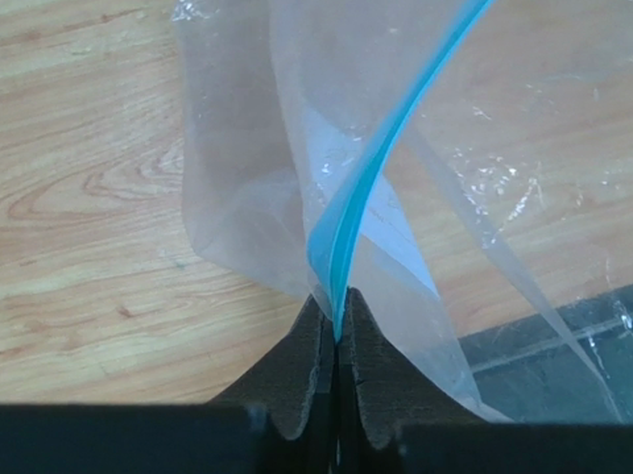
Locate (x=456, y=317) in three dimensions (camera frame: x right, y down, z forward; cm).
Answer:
(9.7, 5.6, 39.2)

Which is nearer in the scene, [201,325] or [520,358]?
[201,325]

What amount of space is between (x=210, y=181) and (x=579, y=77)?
236 millimetres

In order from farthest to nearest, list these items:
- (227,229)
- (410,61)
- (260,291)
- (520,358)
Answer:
(520,358) → (260,291) → (227,229) → (410,61)

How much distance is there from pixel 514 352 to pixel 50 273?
1.032ft

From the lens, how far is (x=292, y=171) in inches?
12.28

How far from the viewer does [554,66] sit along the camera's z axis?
0.341 meters

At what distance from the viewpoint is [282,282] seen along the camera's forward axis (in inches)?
14.06

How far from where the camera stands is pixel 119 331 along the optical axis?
0.355 metres

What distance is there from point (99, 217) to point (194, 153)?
0.218 ft

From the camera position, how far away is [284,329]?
0.374m

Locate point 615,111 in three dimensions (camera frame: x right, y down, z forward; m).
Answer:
(0.194, -0.082, 0.358)

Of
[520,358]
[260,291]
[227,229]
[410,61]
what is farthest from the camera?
[520,358]

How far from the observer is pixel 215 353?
37.1 cm

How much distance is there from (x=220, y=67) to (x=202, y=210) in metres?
0.081

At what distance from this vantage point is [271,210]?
32.1 cm

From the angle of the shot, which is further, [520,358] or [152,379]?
[520,358]

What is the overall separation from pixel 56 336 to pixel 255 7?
225mm

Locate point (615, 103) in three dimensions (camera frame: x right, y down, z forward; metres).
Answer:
(0.193, -0.086, 0.356)

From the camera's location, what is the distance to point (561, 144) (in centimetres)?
36.0

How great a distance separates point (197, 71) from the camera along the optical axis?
0.307m

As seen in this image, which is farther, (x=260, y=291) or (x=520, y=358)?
(x=520, y=358)

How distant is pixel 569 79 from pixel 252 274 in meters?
0.232
